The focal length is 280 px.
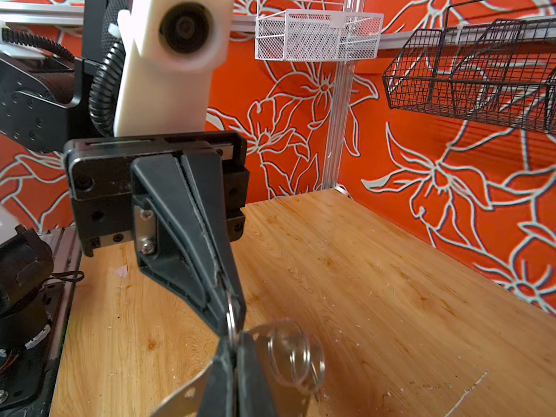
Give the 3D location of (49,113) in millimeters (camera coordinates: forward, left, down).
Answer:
(179, 171, -67)

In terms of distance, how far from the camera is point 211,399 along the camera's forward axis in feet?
0.222

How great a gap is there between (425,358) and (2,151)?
0.822 meters

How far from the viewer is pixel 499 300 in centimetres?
53.8

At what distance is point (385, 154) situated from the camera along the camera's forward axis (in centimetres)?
77.4

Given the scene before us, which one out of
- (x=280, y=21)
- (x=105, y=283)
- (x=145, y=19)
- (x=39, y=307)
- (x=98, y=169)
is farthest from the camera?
(x=280, y=21)

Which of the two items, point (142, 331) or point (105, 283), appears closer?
point (142, 331)

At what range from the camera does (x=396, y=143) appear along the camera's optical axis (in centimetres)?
74.0

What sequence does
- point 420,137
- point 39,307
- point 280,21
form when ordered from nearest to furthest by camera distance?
1. point 39,307
2. point 280,21
3. point 420,137

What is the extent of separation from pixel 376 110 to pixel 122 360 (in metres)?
0.766

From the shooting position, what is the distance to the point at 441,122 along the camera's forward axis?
64.2 cm

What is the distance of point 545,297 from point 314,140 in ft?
1.898

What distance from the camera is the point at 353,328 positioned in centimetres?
44.7

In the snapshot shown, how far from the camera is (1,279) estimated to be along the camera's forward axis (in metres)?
0.274

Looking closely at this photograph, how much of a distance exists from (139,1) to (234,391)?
0.122m

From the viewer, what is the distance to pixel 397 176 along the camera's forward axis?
75.1 centimetres

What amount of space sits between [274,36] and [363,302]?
509 millimetres

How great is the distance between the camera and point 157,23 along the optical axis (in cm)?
9.4

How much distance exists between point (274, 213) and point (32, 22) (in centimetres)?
63.4

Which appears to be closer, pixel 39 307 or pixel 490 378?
pixel 39 307

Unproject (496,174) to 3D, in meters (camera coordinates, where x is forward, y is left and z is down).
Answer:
(0.577, -0.395, -0.062)

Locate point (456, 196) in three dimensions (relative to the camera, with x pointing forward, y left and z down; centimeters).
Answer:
(64.2, -36.3, -2.8)

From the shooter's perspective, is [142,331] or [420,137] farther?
[420,137]
